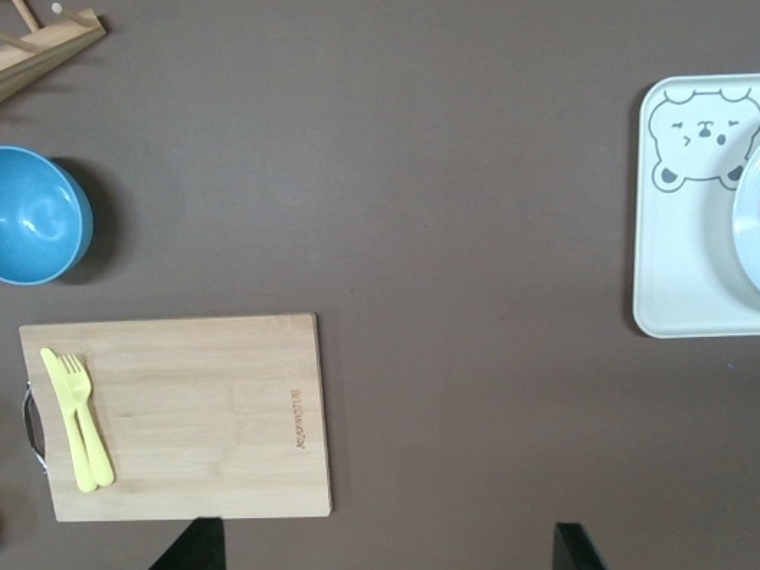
the wooden cutting board at pixel (207, 405)_width (centimeters) = 32.5
